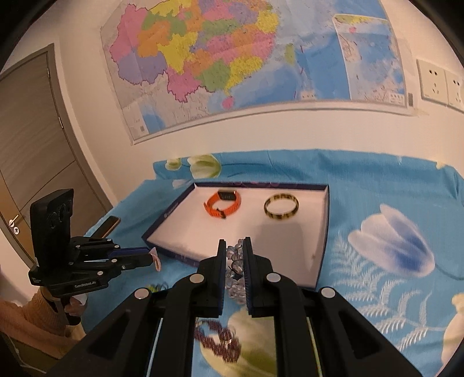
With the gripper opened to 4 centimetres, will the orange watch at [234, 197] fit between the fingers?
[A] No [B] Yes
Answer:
[A] No
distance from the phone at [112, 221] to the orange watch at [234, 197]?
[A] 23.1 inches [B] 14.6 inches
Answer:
[B] 14.6 inches
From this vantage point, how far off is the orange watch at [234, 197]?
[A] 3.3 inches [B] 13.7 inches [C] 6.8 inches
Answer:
[B] 13.7 inches
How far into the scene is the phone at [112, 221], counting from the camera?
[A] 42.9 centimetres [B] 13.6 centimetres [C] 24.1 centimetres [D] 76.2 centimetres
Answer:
[A] 42.9 centimetres
